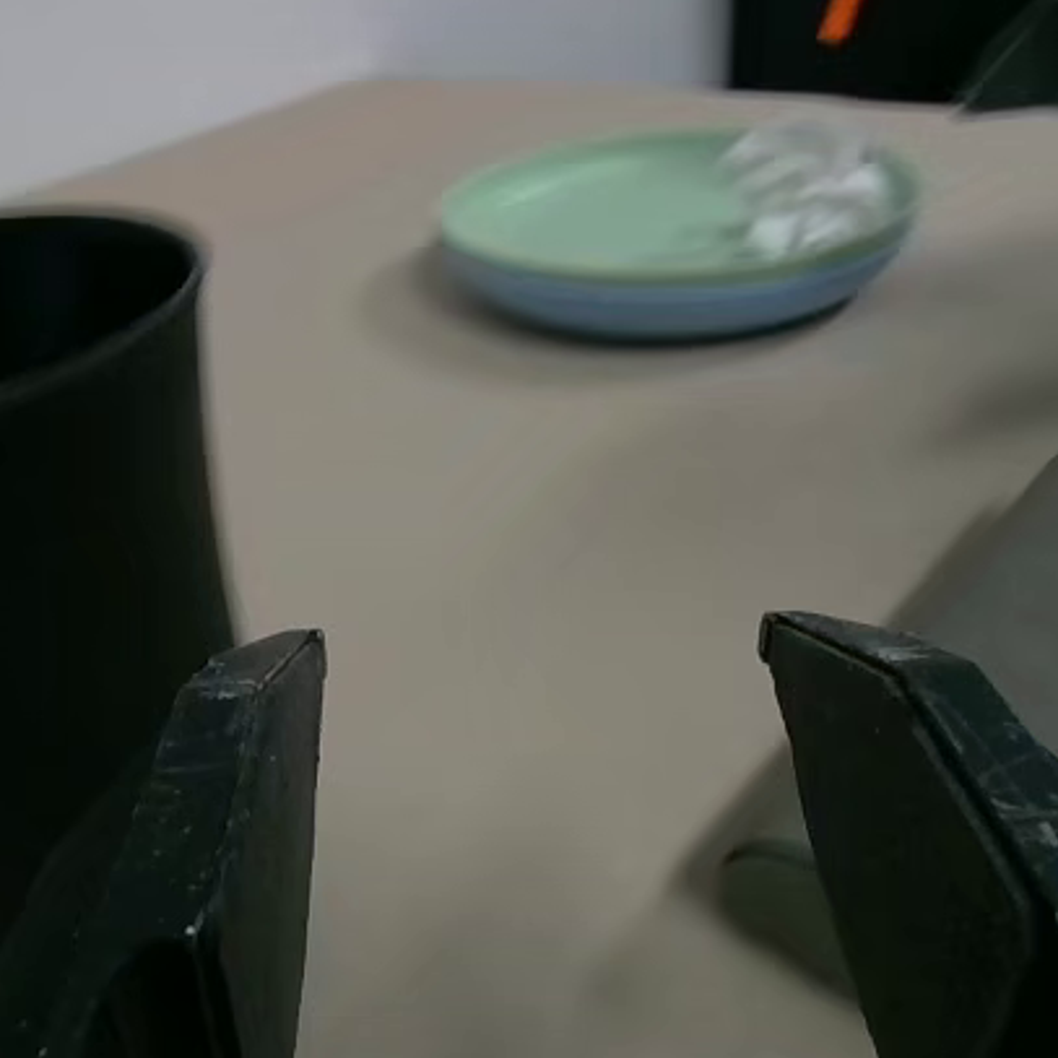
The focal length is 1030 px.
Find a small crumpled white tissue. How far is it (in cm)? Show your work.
Pixel: (804, 175)
Edges: (744, 202), (884, 165)
Apparent size = √((884 - 744)² + (202 - 165)²) = 145 px
Real size ≈ 5.7 cm
Distance from the camera = focal length · real size / apparent size = 1030 · 5.7 / 145 = 40.5 cm
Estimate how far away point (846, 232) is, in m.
0.391
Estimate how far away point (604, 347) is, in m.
0.364
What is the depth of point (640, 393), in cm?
33.4
